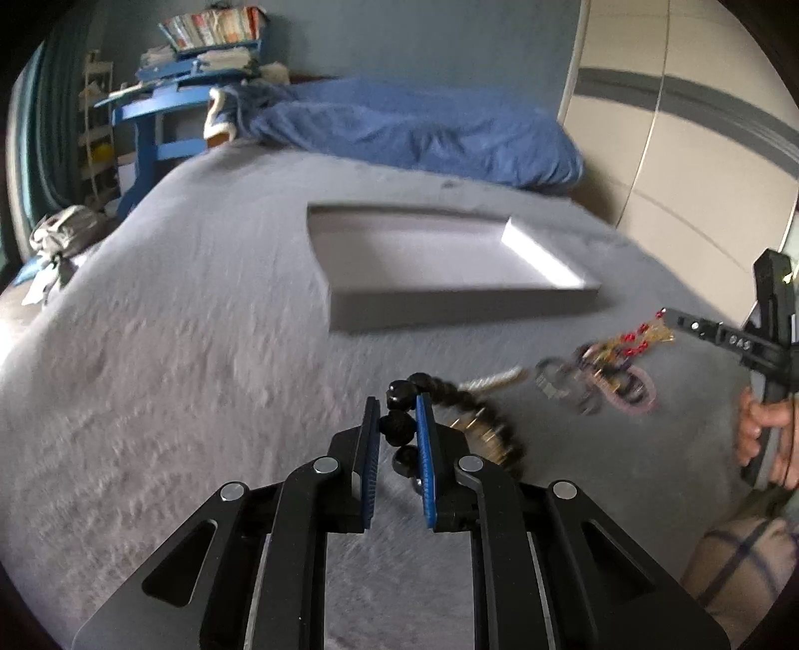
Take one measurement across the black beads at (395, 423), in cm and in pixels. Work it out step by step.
Real span ≈ 1.5 cm
Edges: (388, 413), (410, 442)
Span in the image = √((410 − 388)² + (442 − 413)²) = 36 px
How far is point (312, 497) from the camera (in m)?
0.06
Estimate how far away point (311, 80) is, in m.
1.22
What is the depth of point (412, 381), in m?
0.14
